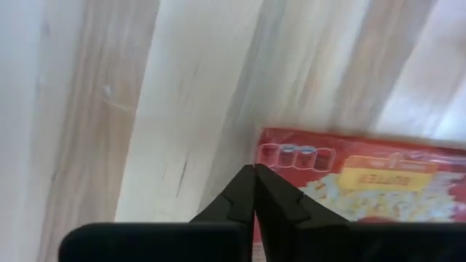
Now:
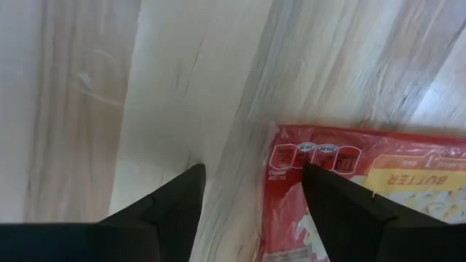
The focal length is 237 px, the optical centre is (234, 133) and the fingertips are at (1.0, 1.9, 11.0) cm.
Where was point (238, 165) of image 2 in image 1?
[229, 162]
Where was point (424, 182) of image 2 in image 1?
[390, 181]
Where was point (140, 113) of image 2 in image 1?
[149, 120]
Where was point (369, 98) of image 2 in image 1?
[339, 108]
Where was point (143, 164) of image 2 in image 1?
[149, 162]
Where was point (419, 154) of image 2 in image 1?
[384, 156]
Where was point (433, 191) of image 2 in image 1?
[400, 191]
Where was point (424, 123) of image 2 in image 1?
[387, 130]
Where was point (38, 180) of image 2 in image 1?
[61, 176]
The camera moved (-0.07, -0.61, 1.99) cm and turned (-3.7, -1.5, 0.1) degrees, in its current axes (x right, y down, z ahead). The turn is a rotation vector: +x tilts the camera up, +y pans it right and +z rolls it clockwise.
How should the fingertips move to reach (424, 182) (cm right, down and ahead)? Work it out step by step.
Match in image 1: (390, 181)
Lens distortion: small
Without the rotation = (390, 181) rotated by (3.7, 1.5, -0.1) degrees = (397, 166)
Disparity in x = 397 - 424 = -27 px
Pixels from centre = 397 - 234 = 163 px
Depth = (focal length × move right - pixels from centre × move ahead) / disparity = (237 × (-0.07) - 163 × 1.99) / (-27) = (-16.59 - 324.37) / (-27) = -340.96 / (-27) = 12.6 cm
Right of the camera ≈ 10.3 cm
Down from the camera ≈ 2.7 cm
Offset = (right, down, depth) - fingertips = (10.3, 2.7, 12.6) - (1.0, 1.9, 11.0) = (9.3, 0.8, 1.6) cm
If I closed now, would that point be between the fingertips? no
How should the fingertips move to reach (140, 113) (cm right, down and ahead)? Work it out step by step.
Match in image 1: (149, 120)
Lens distortion: small
Without the rotation = (149, 120) rotated by (3.7, 1.5, -0.1) degrees = (155, 105)
Disparity in x = 155 - 140 = 15 px
Pixels from centre = 155 - 234 = -79 px
Depth = (focal length × move right - pixels from centre × move ahead) / disparity = (237 × (-0.07) - (-79) × 1.99) / 15 = (-16.59 - (-157.21)) / 15 = 140.62 / 15 = 9.4 cm
Right of the camera = (x - centre x) × depth / focal length = (140 - 234) × 9.4 / 237 = -3.7 cm
Down from the camera = (y - centre y) × depth / focal length = (113 - 133) × 9.4 / 237 = -0.8 cm
Offset = (right, down, depth) - fingertips = (-3.7, -0.8, 9.4) - (1.0, 1.9, 11.0) = (-4.7, -2.7, -1.6) cm
If I closed now, would that point be between the fingertips? no
